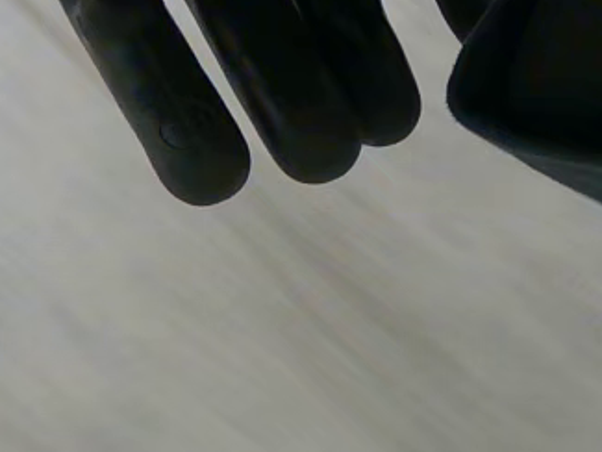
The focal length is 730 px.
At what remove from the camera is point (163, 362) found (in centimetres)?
51.4

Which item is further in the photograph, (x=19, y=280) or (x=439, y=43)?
(x=439, y=43)

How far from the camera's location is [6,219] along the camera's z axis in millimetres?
539

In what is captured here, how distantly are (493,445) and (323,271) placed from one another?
17.4 cm

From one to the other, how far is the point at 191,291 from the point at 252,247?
54 millimetres

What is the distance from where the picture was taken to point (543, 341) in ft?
1.76

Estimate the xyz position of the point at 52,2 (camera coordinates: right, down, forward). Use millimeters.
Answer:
(-197, -180, 604)

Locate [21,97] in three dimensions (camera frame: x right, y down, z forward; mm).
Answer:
(-208, -98, 572)

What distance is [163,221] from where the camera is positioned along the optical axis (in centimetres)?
54.8

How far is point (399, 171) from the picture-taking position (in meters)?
0.58

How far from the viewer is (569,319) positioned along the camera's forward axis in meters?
0.54

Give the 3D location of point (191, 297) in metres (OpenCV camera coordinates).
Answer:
(-0.075, 0.050, 0.530)

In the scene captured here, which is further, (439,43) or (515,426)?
(439,43)

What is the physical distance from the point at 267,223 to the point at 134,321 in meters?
0.12

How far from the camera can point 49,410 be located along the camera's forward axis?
1.637ft

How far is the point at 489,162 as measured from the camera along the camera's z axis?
1.918ft

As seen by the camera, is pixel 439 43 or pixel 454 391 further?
pixel 439 43

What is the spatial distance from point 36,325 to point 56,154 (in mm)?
126

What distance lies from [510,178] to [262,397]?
0.26m

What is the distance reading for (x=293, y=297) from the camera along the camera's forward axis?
0.54 m

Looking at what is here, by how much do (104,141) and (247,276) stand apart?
15.0 cm
